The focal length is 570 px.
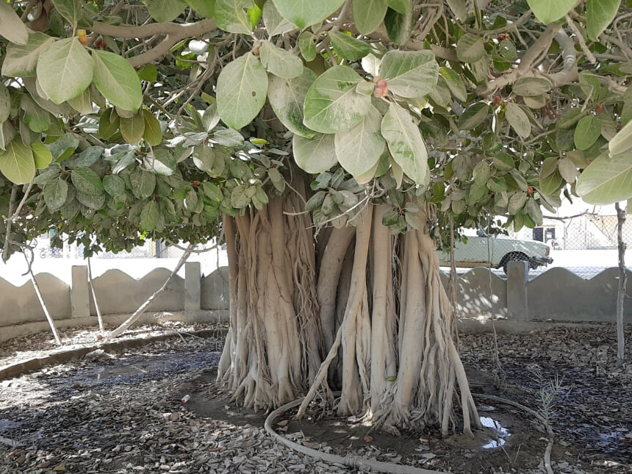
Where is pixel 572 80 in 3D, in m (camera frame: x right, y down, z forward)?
(0.85, -0.52, 1.88)

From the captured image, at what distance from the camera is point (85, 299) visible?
8.76 m

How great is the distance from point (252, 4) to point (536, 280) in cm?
772

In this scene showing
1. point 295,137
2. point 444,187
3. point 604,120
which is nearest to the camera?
point 295,137

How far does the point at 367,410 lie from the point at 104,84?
3.76m

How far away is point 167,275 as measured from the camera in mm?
9284

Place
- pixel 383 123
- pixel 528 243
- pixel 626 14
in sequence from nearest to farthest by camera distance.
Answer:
pixel 383 123, pixel 626 14, pixel 528 243

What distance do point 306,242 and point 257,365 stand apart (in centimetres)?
114

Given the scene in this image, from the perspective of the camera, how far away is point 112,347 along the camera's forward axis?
753cm

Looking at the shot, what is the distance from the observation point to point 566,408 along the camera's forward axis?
4.61 m

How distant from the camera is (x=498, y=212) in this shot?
2.95m

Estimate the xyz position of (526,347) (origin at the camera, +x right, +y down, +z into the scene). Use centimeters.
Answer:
(256, 134, 691)

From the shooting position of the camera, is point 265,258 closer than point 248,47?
No

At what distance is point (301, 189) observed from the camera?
480 centimetres

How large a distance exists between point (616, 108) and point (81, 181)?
1.87 meters

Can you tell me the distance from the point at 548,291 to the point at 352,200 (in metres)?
6.06

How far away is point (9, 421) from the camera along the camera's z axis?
472cm

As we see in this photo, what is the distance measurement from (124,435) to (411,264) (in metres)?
2.48

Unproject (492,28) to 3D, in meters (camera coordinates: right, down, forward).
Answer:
(0.60, -0.71, 1.94)

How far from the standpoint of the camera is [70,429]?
14.5 ft

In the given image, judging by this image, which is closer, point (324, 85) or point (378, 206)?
point (324, 85)

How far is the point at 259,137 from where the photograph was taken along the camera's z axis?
3980 mm

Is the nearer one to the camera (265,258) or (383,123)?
(383,123)
